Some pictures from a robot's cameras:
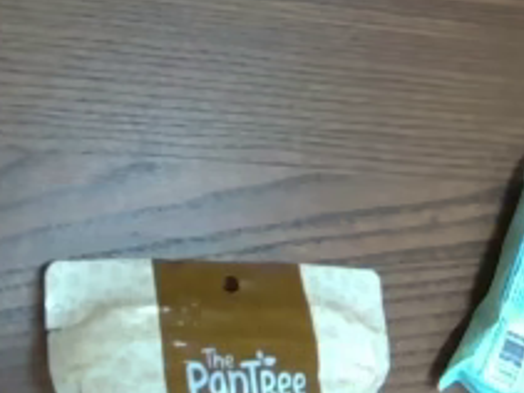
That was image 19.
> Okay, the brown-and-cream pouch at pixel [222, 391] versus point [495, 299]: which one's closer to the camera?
The brown-and-cream pouch at pixel [222, 391].
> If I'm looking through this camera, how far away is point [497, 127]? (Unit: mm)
About 418 millimetres.
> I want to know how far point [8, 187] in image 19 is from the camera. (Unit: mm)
About 330 millimetres.
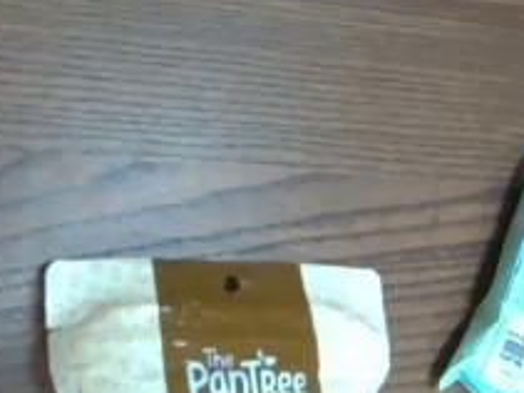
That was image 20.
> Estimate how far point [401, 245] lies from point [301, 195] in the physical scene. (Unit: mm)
About 54 millimetres.
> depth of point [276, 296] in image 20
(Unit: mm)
About 345 millimetres.
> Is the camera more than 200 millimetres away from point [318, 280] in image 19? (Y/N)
Y.
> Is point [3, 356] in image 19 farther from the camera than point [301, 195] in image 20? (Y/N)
N.
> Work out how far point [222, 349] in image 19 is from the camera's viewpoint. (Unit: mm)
About 321 millimetres.
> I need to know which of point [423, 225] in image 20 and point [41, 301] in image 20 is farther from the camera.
Point [423, 225] in image 20.
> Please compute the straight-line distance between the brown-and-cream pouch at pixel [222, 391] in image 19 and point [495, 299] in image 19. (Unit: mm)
About 140 millimetres.
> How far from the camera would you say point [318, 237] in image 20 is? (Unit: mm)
About 375 millimetres.
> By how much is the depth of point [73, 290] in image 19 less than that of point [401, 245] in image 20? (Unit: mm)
73 millimetres.
